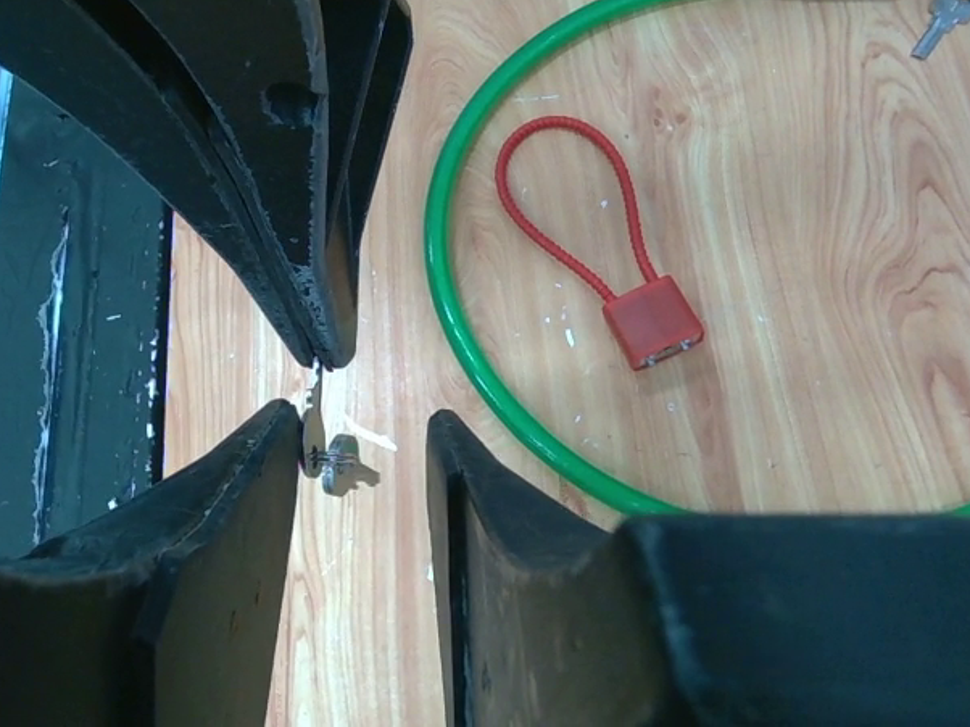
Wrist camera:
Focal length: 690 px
> Depth estimate for the thin silver key, please.
32.3cm
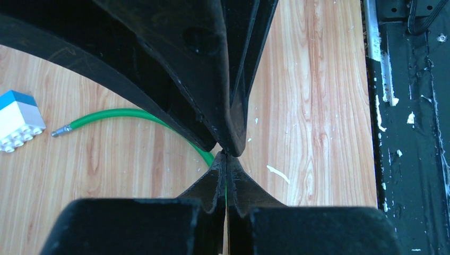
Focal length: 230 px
> Depth estimate for the glossy green hose, please.
31.0cm
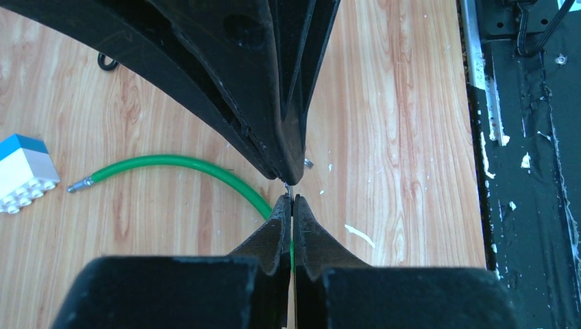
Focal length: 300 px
> Depth estimate for the glossy green hose, please.
30.5cm
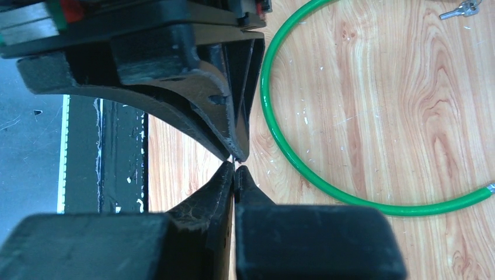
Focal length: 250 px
> Depth estimate for the glossy green hose, please.
26.9cm
